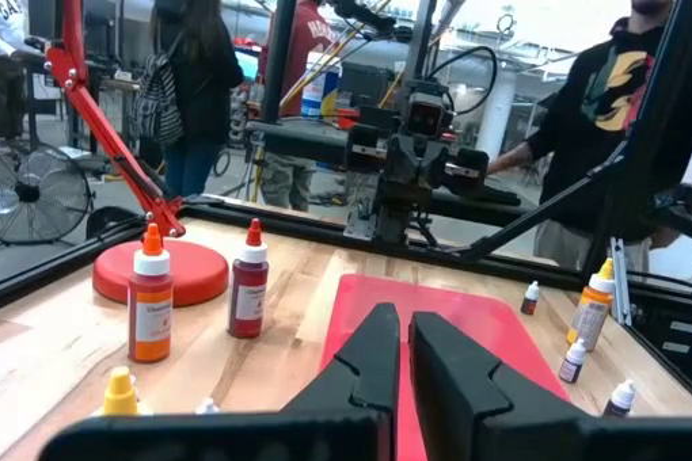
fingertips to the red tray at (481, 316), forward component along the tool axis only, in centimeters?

35.2

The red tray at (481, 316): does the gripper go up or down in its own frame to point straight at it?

down

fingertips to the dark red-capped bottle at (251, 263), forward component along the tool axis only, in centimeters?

29.5

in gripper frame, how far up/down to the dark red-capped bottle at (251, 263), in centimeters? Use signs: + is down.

10.3

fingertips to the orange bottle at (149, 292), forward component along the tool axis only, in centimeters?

23.1

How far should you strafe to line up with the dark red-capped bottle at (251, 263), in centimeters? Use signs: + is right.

-12.4

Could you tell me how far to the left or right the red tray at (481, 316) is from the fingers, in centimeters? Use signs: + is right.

11.8

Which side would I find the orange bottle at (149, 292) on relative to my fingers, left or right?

left

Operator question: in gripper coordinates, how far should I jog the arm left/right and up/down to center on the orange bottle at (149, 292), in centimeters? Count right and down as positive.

(-19.2, 10.2)

